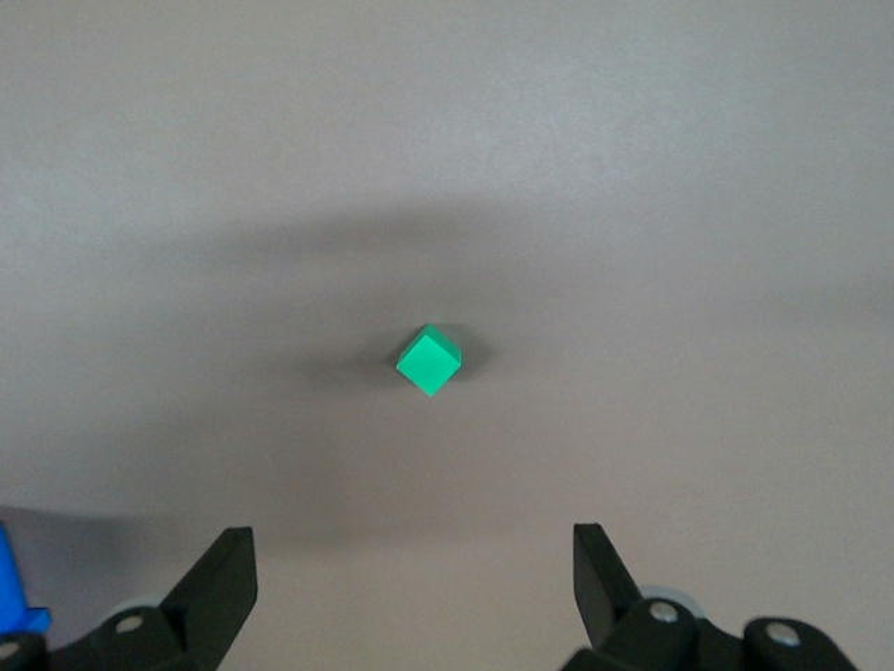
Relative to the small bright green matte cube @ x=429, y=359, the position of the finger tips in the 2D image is lower.
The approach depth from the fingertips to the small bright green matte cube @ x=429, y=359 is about 9.5 in.
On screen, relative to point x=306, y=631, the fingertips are higher.
